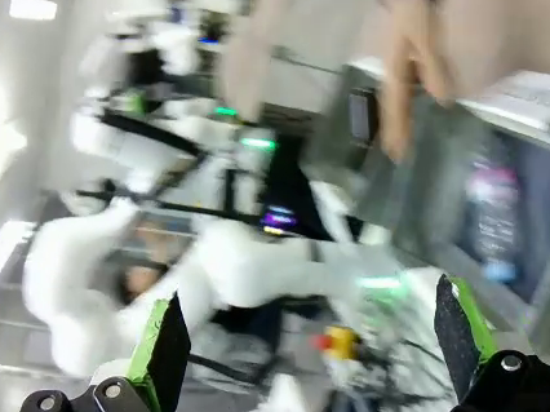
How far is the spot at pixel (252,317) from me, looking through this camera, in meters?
It's 2.46 meters away.

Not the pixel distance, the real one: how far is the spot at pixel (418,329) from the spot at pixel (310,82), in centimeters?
About 153 centimeters.

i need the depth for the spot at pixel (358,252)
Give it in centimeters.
Close to 91 centimeters.

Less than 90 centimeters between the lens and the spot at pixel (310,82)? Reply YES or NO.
NO.

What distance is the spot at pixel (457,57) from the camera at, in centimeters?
63 centimeters or so.

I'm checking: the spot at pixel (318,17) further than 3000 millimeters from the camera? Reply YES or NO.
NO.

